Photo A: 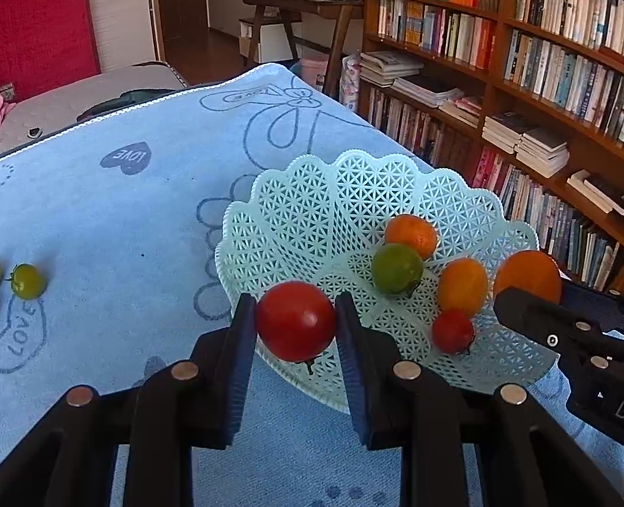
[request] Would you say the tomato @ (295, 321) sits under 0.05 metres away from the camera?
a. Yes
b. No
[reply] b. No
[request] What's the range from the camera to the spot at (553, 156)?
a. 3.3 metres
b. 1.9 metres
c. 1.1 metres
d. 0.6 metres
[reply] c. 1.1 metres
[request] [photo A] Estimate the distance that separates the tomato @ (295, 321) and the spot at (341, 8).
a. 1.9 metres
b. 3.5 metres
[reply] a. 1.9 metres
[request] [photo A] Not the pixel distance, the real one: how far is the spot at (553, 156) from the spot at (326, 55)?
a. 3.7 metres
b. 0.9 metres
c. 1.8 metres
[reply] c. 1.8 metres
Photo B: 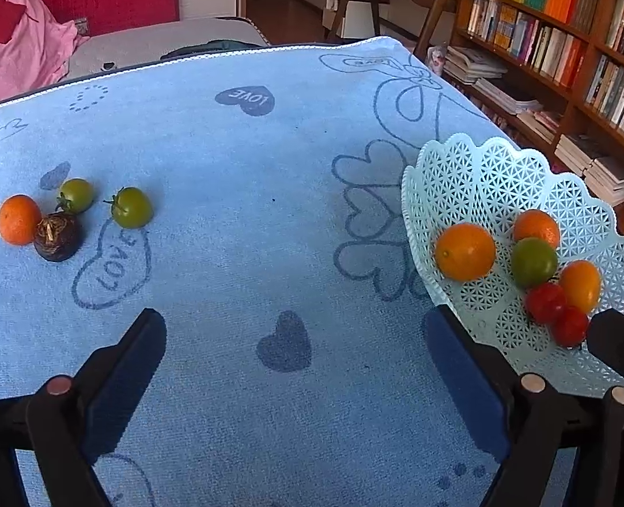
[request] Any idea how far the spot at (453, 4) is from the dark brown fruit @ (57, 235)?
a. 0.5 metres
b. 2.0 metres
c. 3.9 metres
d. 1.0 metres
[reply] b. 2.0 metres
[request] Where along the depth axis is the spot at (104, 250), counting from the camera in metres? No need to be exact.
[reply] 0.2 metres
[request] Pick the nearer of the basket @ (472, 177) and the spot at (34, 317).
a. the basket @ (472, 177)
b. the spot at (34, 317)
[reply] b. the spot at (34, 317)
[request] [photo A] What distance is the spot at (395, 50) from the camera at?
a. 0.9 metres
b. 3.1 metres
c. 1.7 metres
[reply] c. 1.7 metres
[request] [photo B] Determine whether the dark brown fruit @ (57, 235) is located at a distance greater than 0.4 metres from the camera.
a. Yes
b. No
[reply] b. No
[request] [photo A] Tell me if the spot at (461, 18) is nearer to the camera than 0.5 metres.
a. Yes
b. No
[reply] b. No
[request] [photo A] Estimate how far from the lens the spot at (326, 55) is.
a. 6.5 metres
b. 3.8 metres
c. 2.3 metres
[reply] c. 2.3 metres
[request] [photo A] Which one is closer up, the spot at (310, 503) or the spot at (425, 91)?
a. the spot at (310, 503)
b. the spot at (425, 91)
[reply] a. the spot at (310, 503)
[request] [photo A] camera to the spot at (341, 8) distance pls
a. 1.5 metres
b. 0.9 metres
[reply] a. 1.5 metres
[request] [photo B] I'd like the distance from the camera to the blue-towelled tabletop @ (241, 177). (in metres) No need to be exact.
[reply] 0.3 metres
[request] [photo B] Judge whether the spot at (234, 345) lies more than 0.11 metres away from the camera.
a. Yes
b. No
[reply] a. Yes
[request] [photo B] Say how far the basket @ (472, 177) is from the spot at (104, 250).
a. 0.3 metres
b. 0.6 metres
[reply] a. 0.3 metres
